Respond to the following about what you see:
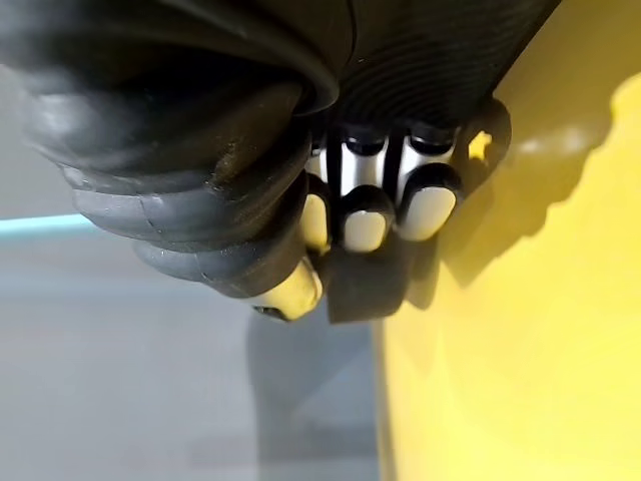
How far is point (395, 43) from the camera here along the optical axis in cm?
7.2

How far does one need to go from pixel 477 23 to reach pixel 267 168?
0.06 meters

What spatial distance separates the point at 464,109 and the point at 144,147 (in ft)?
0.29

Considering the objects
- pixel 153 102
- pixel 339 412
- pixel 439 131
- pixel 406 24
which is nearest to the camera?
pixel 153 102

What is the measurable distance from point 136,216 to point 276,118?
3.6 centimetres

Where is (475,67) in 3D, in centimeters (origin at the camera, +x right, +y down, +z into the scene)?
(4.1, -4.7, 7.7)

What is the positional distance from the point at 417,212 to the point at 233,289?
7.0 centimetres

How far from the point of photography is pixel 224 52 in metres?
0.04

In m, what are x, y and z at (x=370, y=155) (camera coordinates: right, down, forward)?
(0.019, -0.033, 0.102)

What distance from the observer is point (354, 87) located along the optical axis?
0.08m

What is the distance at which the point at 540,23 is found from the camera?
7.1cm

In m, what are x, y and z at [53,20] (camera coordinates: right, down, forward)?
(-0.034, -0.030, 0.038)

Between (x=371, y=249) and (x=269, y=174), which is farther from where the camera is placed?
(x=371, y=249)

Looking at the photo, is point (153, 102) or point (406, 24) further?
point (406, 24)

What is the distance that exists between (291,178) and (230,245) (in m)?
0.02

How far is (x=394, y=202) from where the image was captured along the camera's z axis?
0.371ft

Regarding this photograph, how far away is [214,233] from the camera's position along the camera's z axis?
0.07 m

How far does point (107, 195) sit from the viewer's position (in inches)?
2.42

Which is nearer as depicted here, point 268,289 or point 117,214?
point 117,214

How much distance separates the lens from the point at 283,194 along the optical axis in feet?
0.27

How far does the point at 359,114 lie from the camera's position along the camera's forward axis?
0.09m

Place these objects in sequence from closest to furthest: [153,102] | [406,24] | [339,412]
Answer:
[153,102] < [406,24] < [339,412]

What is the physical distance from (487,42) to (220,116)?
6.5 centimetres
